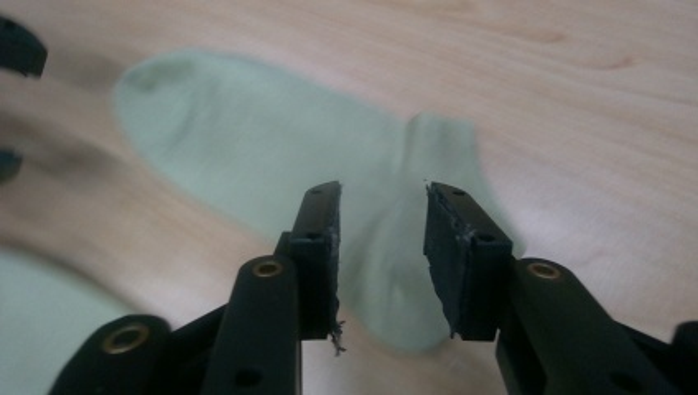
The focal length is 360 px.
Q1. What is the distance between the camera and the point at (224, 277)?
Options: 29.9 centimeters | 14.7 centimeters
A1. 14.7 centimeters

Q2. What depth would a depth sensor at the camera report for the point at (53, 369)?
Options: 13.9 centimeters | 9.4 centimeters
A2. 13.9 centimeters

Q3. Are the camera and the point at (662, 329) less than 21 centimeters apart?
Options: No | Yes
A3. Yes

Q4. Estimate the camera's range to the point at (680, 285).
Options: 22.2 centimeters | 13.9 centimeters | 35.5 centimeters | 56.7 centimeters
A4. 13.9 centimeters

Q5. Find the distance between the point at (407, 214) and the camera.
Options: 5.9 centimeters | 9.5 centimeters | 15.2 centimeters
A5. 15.2 centimeters

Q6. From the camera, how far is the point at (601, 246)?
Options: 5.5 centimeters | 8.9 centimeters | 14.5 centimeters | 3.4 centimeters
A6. 14.5 centimeters

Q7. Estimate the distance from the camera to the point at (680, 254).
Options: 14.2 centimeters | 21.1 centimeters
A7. 14.2 centimeters

